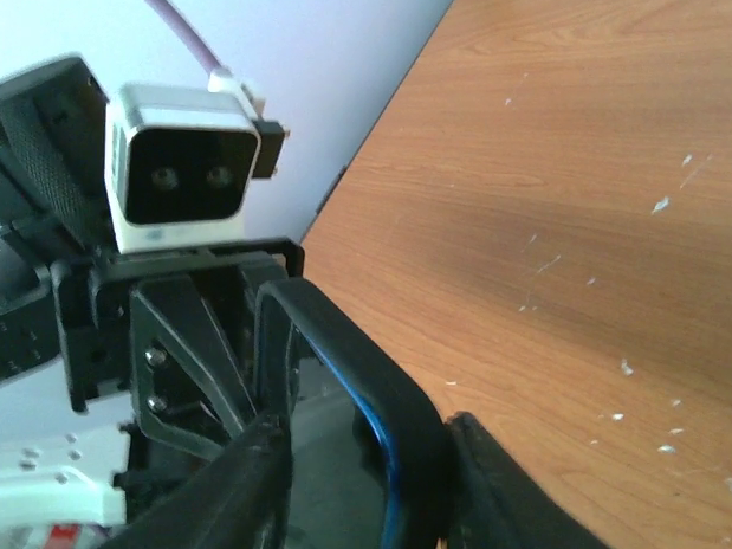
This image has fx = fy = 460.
(1) Depth-wise, how much farther is point 499,128 than point 45,265, in centimetres?
Solution: 24.7cm.
(2) How much distance lies between point 214,422 and point 558,365, point to point, in centimetres?
Solution: 24.9cm.
(3) How far is point 177,478 to point 45,265, in centimetres?
Solution: 20.0cm.
(4) Which is further into the scene, point 614,471 or point 654,23?
Solution: Point 654,23.
